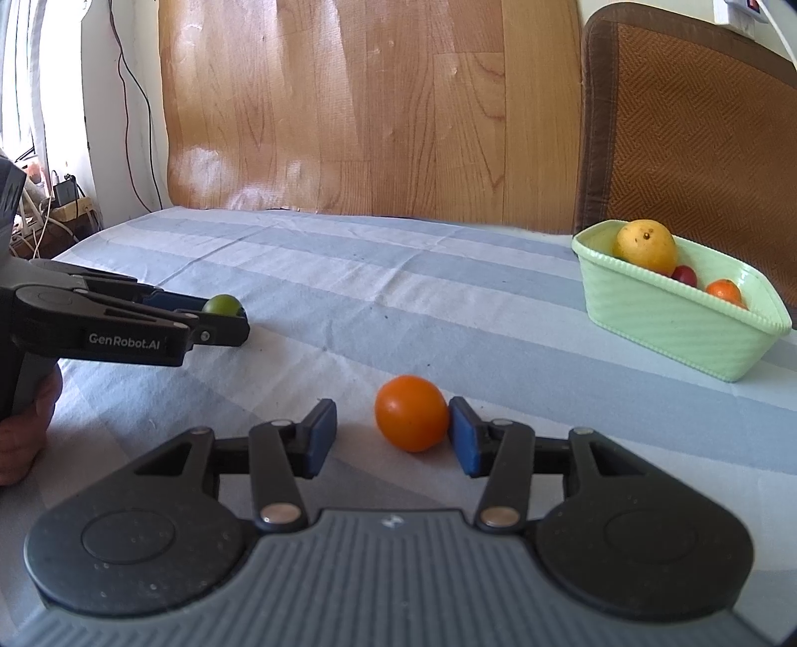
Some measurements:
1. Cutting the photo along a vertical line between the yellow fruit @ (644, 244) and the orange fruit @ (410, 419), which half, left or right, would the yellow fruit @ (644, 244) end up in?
Right.
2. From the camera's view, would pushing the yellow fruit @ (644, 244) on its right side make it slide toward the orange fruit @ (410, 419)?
Yes.
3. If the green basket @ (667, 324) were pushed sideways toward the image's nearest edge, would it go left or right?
Right.
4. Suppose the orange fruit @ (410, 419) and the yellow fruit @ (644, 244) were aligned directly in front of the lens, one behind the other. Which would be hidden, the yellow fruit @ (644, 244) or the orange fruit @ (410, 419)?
The yellow fruit.
